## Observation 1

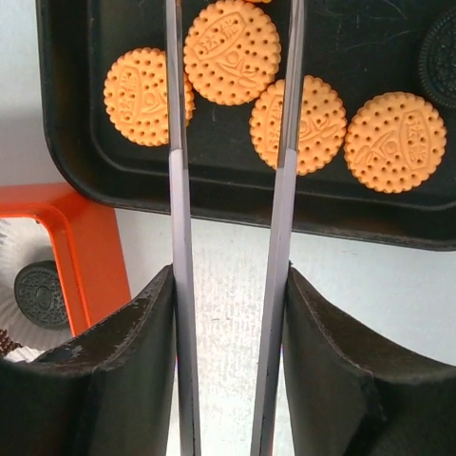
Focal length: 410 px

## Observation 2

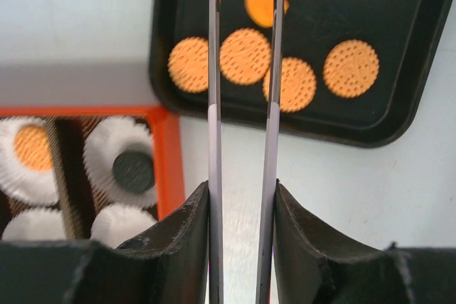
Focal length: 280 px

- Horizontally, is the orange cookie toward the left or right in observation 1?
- Right.
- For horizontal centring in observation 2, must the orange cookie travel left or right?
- Left.
